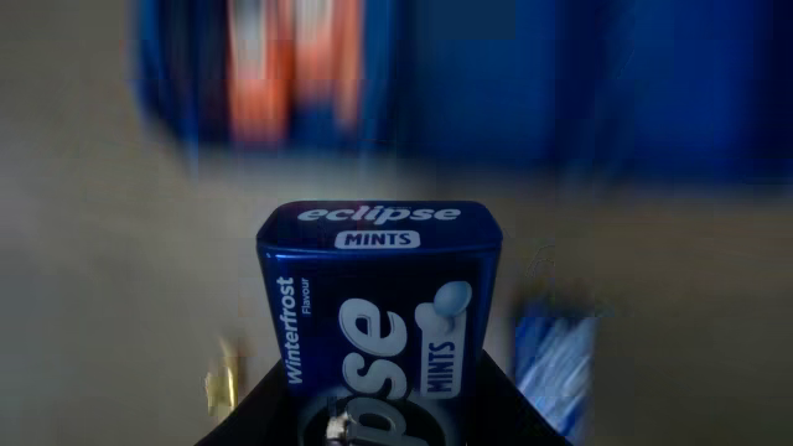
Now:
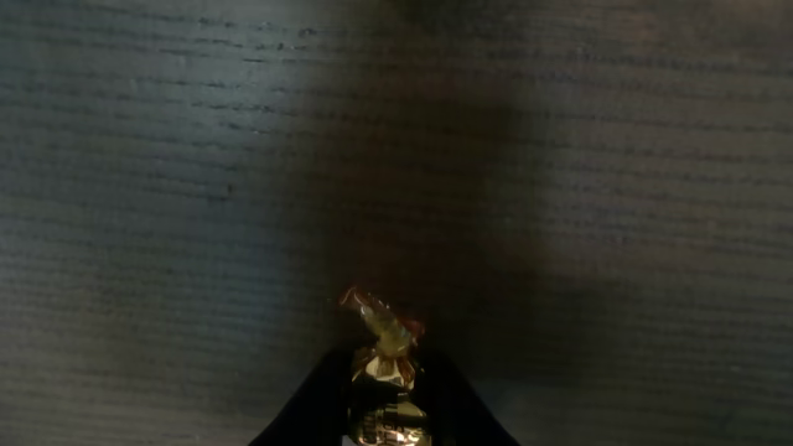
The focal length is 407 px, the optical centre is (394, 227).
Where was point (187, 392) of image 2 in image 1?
[167, 407]
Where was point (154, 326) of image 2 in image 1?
[159, 378]
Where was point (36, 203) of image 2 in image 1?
[129, 333]
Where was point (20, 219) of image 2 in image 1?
[123, 338]
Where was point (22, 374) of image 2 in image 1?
[109, 399]
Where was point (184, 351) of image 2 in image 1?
[168, 389]
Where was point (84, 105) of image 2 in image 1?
[150, 303]
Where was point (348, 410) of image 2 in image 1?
on the gripper
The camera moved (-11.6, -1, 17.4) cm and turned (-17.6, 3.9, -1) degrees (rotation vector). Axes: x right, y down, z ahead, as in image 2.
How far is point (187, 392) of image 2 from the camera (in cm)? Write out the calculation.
In image 1: (167, 407)
Lens distortion: small
Corrected for the turn = (167, 407) rotated by (17.6, -3.9, 1) degrees = (148, 272)
Disparity in y = 272 - 392 = -120 px
Pixels from centre = 272 - 227 = 45 px
Depth = (focal length * move down - pixels from centre * move ahead) / disparity = (407 * (-1) - 45 * 17.4) / (-120) = (-407 - 783) / (-120) = -1190 / (-120) = 9.9 cm
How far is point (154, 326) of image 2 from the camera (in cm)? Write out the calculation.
In image 1: (159, 378)
Lens distortion: small
Corrected for the turn = (159, 378) rotated by (17.6, -3.9, 1) degrees = (135, 246)
Disparity in y = 246 - 326 = -80 px
Pixels from centre = 246 - 227 = 19 px
Depth = (focal length * move down - pixels from centre * move ahead) / disparity = (407 * (-1) - 19 * 17.4) / (-80) = (-407 - 330.6) / (-80) = -737.6 / (-80) = 9.2 cm
